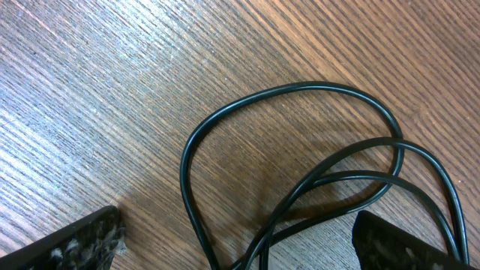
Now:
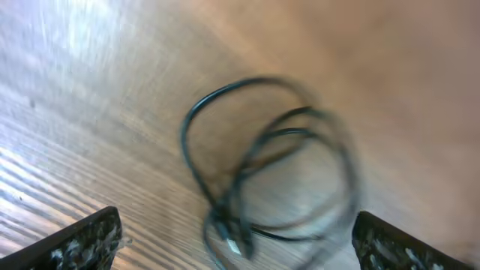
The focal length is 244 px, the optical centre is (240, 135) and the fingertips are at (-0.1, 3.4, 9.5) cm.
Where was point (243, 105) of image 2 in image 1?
[286, 123]
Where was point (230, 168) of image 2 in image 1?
[254, 217]
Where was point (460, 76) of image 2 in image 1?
out of view
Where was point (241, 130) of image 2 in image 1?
[280, 162]
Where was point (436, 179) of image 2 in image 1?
out of view
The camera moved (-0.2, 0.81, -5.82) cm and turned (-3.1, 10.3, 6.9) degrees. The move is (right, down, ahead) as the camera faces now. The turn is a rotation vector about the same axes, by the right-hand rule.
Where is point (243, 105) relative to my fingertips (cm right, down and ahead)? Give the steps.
Match in image 1: (286, 123)
Lens distortion: small
Without the rotation = (286, 123) rotated by (3.1, -10.3, -6.9) degrees = (239, 107)
Disparity in x = 239 - 243 = -4 px, too small to triangulate
Estimated depth ≈ 15.8 cm
Right of the camera = (x - centre x) * depth / focal length = (243 - 240) * 15.8 / 244 = 0.2 cm
Down from the camera = (y - centre y) * depth / focal length = (105 - 135) * 15.8 / 244 = -1.9 cm
Offset = (right, down, depth) - fingertips = (0.2, -1.9, 15.8) - (-0.1, 3.4, 9.5) = (0.3, -5.3, 6.3) cm
Between the fingers? no
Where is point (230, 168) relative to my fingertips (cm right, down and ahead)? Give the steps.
Match in image 1: (254, 217)
Lens distortion: small
Without the rotation = (254, 217) rotated by (3.1, -10.3, -6.9) degrees = (219, 203)
Disparity in y = 203 - 168 = 35 px
Pixels from centre = 203 - 135 = 68 px
Depth = (focal length * move down - pixels from centre * move ahead) / disparity = (244 * 0.81 - 68 * (-5.82)) / 35 = (197.64 - (-395.76)) / 35 = 593.4 / 35 = 17.0 cm
Right of the camera = (x - centre x) * depth / focal length = (230 - 240) * 17.0 / 244 = -0.7 cm
Down from the camera = (y - centre y) * depth / focal length = (168 - 135) * 17.0 / 244 = 2.3 cm
Offset = (right, down, depth) - fingertips = (-0.7, 2.3, 17.0) - (-0.1, 3.4, 9.5) = (-0.6, -1.1, 7.5) cm
Between the fingers? no
